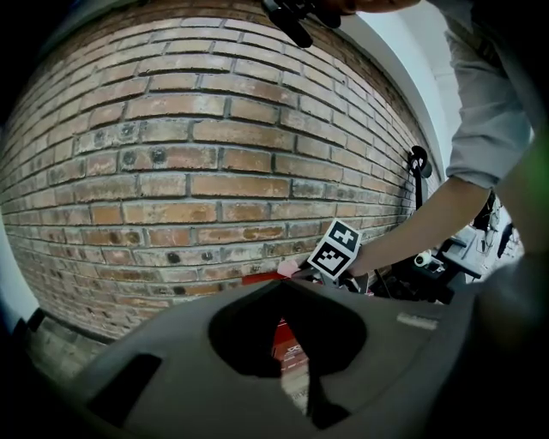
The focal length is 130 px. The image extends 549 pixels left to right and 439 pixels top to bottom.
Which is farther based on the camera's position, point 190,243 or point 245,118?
point 190,243

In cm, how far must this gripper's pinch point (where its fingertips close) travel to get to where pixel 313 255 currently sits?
13.1

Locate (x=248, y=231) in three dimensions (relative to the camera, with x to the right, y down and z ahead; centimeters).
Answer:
(-7.2, 3.6, 32.7)

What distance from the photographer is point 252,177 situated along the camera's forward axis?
290 mm

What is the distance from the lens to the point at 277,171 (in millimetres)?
308

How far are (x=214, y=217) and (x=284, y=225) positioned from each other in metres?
0.186

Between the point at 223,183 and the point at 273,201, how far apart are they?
12.8 cm

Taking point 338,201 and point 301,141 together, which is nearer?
point 301,141

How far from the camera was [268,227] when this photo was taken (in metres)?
0.344

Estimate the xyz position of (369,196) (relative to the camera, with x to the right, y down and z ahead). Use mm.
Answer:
(397, -90, 481)

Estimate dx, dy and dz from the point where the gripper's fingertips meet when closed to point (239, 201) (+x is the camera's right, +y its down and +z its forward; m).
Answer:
(-0.094, -0.091, 0.186)

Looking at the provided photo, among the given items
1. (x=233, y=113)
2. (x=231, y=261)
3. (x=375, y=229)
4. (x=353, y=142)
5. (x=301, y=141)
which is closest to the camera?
(x=233, y=113)

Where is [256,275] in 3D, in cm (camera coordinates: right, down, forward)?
(-5.6, 16.7, 35.2)

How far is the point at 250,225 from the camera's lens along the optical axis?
0.325 metres

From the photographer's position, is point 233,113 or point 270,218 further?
point 270,218

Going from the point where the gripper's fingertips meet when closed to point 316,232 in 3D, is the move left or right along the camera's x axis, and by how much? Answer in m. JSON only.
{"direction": "right", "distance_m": 0.127}

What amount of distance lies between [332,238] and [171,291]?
17.65 inches

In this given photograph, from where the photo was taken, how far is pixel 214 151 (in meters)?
0.243

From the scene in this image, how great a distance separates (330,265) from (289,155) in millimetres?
267

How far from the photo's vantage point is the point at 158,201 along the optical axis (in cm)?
22.4

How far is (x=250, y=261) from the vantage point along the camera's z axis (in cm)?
35.6

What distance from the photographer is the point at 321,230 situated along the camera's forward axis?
42.3 centimetres

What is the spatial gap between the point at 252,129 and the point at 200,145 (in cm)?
11.9

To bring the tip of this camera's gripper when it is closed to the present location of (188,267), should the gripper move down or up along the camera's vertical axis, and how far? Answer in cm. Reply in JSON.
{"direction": "down", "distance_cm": 8.0}

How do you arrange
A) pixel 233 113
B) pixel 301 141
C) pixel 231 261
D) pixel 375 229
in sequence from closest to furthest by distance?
pixel 233 113 → pixel 301 141 → pixel 231 261 → pixel 375 229

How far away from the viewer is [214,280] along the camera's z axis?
0.330 m
